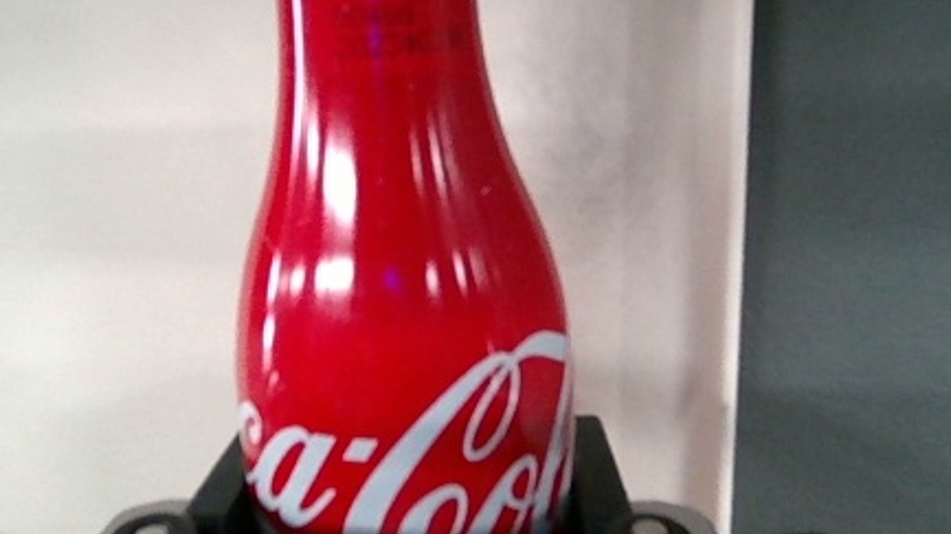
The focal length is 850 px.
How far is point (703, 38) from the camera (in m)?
0.184
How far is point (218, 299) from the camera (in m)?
0.208
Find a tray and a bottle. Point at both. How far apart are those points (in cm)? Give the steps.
Tray: pixel (14, 38), depth ~ 21.0 cm
Bottle: pixel (405, 374), depth ~ 10.4 cm
Offset in the image plane ~ 12.0 cm
Depth offset = 21.0 - 10.4 = 10.6 cm
Total distance = sqrt(offset in the image plane**2 + depth offset**2) = sqrt(12.0**2 + 10.6**2) = 16.0 cm
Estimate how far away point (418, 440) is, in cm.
10.6
